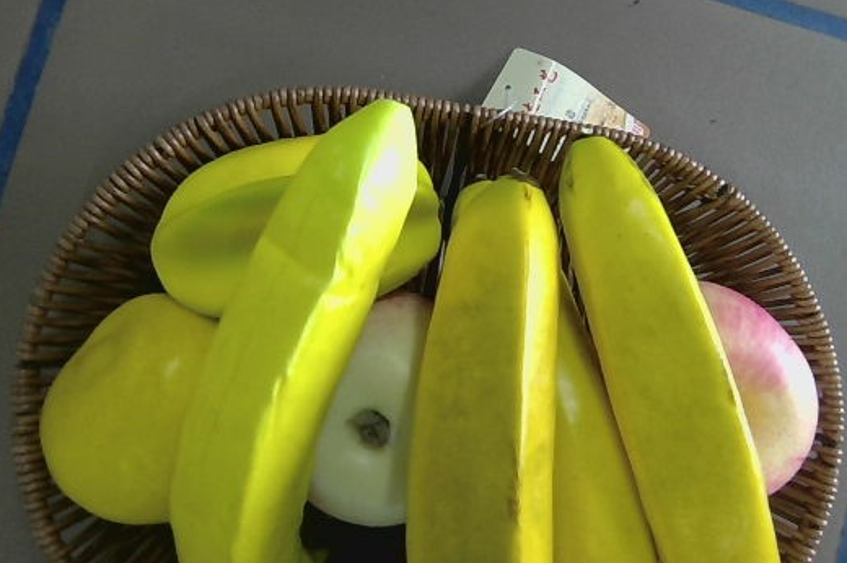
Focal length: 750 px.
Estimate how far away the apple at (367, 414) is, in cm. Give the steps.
Physical size: about 7.4 cm
Edge pixels: (354, 522), (383, 298)
Size in the image = sqrt((383 - 354)^2 + (522 - 298)^2) = 226 px
Distance from the camera = focal length * physical size / size in the image = 750 * 7.4 / 226 = 24.6 cm
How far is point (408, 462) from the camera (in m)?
0.245
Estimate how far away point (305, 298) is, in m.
0.217
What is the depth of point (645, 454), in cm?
22.2
